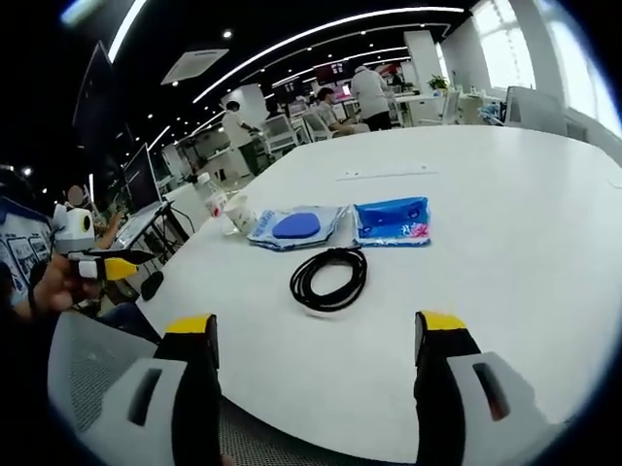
pixel <223, 122> z-depth (m) = 2.88
pixel <349, 252> z-depth (m) = 0.30
pixel <202, 124> z-depth (m) = 4.60
